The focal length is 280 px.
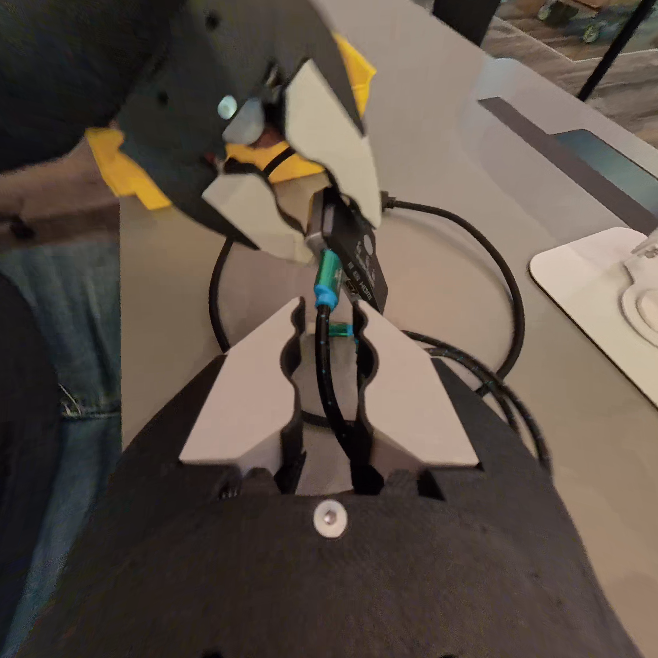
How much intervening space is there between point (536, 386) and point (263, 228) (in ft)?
0.831

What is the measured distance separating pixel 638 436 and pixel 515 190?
0.305m

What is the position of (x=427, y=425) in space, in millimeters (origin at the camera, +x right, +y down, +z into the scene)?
(26, 25, 71)

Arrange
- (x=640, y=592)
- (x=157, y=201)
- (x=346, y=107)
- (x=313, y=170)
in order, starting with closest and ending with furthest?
(x=346, y=107) → (x=640, y=592) → (x=157, y=201) → (x=313, y=170)

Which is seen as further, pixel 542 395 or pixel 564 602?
pixel 542 395

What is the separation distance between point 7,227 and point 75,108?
1.833 m

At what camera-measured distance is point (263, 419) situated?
72 mm

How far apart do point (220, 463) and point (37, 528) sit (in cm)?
24.9

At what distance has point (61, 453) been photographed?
0.219 meters

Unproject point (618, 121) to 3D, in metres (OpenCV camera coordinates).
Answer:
(1.912, -1.374, 1.826)

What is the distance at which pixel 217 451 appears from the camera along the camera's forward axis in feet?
0.212

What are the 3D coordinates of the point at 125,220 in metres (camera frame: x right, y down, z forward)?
(-0.235, -0.126, 0.320)

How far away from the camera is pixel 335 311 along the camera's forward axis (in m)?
0.269

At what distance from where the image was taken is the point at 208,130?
11.5 cm

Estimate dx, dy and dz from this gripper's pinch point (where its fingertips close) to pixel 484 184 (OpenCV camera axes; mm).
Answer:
(207, -178, 216)

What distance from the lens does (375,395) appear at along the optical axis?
80mm

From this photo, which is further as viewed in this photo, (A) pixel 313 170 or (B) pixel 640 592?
(A) pixel 313 170

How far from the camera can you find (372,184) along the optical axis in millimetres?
155

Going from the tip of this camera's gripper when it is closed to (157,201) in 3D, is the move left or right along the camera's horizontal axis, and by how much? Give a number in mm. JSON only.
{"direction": "left", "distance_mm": 200}

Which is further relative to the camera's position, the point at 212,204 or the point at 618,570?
the point at 618,570

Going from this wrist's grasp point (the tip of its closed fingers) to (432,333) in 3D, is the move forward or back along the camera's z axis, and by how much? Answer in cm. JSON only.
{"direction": "forward", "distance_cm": 10.7}

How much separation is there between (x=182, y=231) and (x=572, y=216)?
0.471 m

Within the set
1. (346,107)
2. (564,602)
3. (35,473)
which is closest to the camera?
(564,602)

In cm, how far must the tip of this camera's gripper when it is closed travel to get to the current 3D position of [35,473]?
25.0

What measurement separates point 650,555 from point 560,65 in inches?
136.82

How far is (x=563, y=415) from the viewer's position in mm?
226

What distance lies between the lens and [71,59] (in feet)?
0.206
